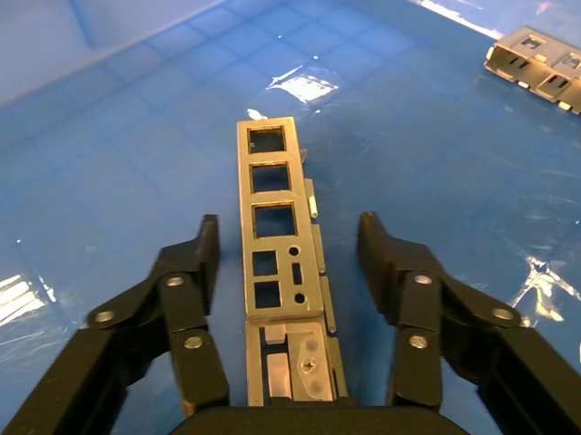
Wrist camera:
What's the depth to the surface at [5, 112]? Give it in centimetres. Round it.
Close to 21cm.
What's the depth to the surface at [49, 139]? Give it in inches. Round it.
Maybe 8in.
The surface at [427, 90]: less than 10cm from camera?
no
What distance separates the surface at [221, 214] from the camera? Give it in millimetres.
Approximately 184mm.
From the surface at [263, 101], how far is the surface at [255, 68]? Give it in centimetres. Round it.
I'd say 3cm.
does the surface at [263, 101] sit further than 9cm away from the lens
yes
